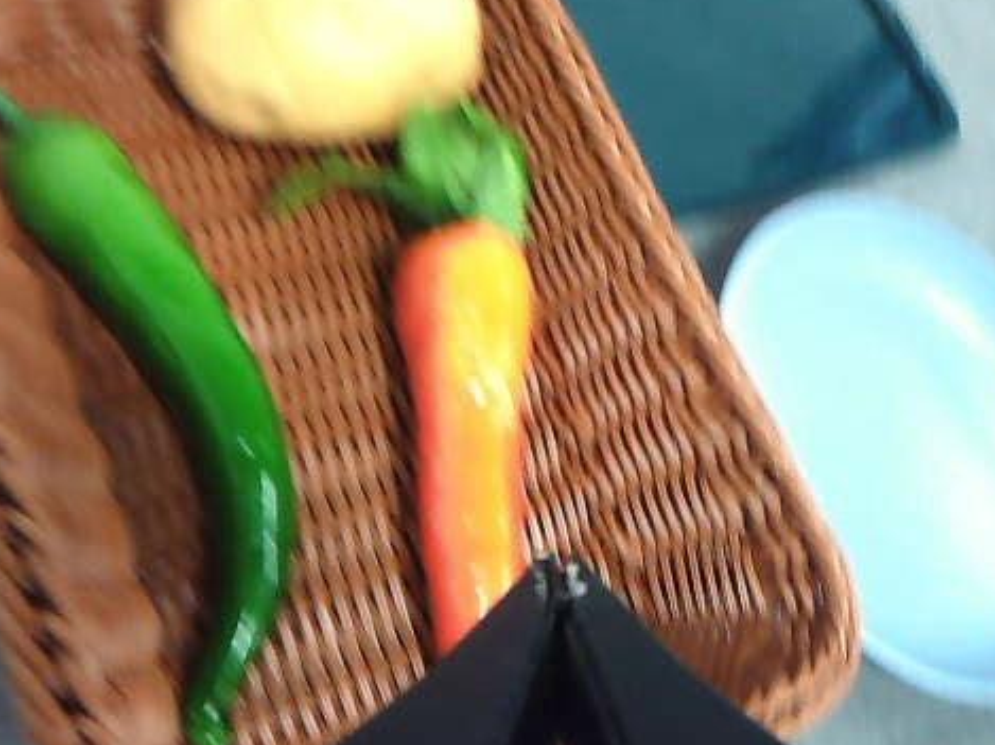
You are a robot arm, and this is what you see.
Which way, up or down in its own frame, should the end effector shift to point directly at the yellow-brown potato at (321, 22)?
up
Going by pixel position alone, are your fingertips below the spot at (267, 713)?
No.
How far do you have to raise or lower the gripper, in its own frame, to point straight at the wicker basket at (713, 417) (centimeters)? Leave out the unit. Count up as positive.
-3.5
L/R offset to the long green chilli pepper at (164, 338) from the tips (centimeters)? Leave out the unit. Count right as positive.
-9.7
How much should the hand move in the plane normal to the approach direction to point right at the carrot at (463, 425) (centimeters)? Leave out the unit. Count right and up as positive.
-2.7, -3.0
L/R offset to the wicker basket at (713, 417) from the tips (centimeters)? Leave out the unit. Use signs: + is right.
4.5
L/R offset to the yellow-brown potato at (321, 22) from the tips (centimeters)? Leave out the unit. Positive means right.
-6.5
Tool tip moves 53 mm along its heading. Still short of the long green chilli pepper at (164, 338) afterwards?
Yes.
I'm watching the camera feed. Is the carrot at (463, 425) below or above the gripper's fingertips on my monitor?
Above.
